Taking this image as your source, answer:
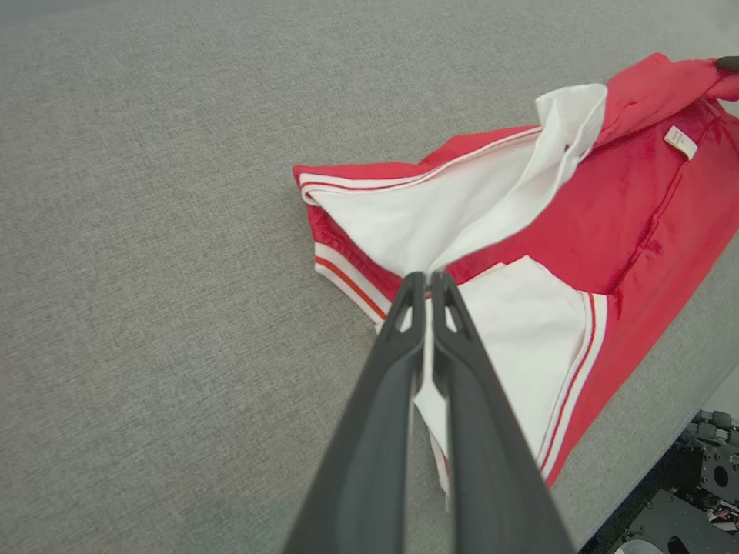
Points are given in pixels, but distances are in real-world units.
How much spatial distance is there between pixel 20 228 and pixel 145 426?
124mm

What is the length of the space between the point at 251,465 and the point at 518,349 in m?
0.15

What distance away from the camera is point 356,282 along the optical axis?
0.696 feet

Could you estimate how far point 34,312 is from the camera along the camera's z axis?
19.6cm

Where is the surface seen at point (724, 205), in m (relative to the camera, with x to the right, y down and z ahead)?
(0.319, -0.065, 0.295)

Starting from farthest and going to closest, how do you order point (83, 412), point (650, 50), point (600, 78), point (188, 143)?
point (650, 50) → point (600, 78) → point (188, 143) → point (83, 412)

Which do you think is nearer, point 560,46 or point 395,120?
point 395,120

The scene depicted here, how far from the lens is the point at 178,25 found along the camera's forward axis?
11.03 inches

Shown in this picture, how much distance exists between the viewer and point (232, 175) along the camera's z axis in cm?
23.4

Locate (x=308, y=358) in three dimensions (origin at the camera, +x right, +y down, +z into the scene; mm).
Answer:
(-32, 43, 206)

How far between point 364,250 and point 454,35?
0.25 m

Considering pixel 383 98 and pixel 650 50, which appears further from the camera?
pixel 650 50

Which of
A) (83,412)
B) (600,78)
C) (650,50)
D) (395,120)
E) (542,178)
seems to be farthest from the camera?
(650,50)

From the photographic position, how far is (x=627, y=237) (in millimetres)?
261

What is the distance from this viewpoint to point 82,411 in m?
0.18

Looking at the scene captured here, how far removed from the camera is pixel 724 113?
31.9cm

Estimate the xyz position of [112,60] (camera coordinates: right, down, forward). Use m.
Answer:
(-0.169, -0.143, 0.257)

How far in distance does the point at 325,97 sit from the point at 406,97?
6.0 centimetres

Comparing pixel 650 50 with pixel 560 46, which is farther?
pixel 650 50

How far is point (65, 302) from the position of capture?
0.20 meters

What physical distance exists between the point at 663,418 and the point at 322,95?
33.5 cm

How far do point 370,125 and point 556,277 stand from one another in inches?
6.54

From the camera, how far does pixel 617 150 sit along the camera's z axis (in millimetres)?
290
